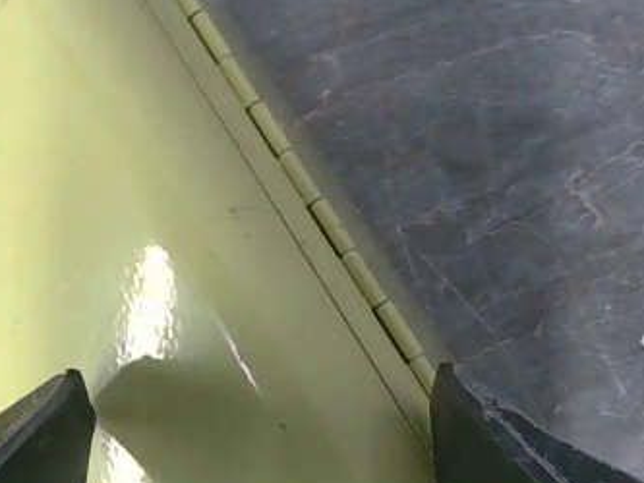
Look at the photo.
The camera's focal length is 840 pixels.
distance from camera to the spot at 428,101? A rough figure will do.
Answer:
35 cm
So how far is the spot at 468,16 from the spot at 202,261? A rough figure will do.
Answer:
24 cm
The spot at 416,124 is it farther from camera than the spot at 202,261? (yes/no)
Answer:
Yes
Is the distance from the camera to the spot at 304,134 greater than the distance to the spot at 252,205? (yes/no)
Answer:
Yes
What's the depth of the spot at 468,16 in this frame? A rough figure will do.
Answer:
35 cm
